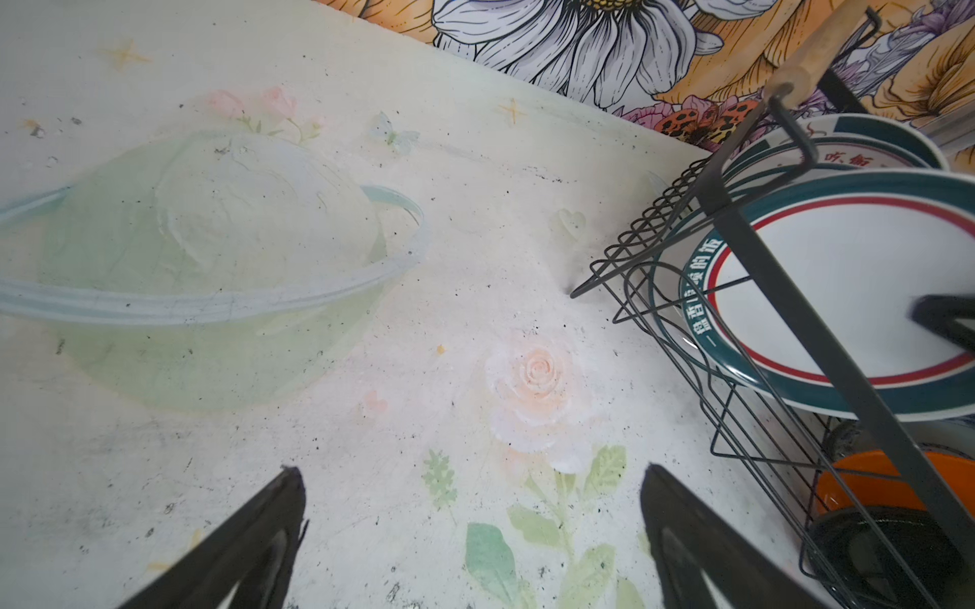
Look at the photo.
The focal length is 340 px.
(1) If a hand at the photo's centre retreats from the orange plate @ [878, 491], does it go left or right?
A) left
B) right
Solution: A) left
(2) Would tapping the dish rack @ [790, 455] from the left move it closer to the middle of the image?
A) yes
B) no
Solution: B) no
